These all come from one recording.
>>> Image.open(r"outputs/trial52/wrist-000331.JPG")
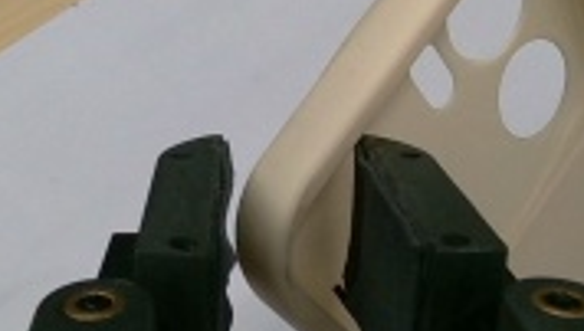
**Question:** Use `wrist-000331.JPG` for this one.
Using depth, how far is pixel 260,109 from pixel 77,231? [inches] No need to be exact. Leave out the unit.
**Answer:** 4

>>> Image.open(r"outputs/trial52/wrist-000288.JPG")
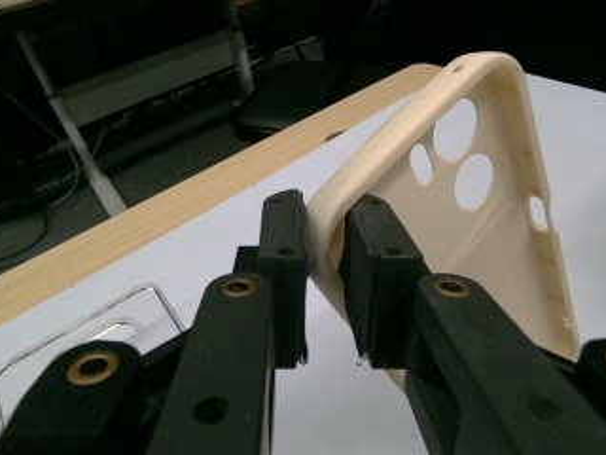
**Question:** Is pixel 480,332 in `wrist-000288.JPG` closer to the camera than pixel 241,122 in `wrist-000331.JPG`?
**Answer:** Yep.

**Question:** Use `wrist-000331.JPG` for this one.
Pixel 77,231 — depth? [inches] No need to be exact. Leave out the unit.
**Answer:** 12

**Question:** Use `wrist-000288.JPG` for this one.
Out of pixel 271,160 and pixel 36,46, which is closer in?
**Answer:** pixel 271,160

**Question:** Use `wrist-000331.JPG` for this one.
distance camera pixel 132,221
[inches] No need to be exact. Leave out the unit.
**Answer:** 12

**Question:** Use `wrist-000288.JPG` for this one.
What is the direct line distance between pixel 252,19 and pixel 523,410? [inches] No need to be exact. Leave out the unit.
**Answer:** 79

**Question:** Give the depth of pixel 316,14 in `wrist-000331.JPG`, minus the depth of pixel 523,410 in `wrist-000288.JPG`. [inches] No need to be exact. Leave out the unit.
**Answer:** 13

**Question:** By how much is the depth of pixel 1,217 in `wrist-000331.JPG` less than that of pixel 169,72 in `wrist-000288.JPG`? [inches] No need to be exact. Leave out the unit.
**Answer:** 49

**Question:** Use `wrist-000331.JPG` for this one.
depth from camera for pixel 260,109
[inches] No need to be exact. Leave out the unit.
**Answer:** 14

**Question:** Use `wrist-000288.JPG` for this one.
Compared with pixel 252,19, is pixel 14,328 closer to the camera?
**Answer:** Yep.

